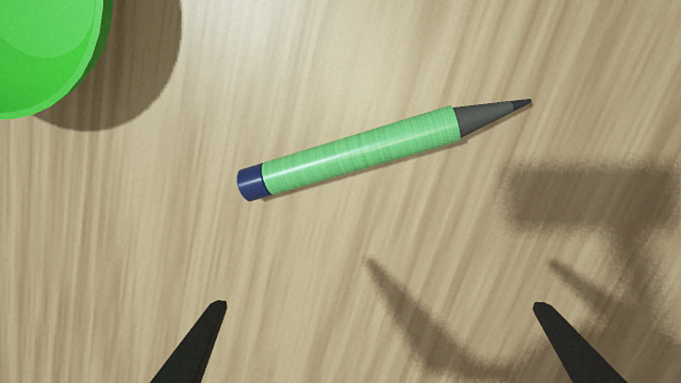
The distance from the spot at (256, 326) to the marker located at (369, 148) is 13 cm.
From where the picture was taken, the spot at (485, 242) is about 20 cm away.
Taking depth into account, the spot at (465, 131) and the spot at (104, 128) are 19 cm apart.
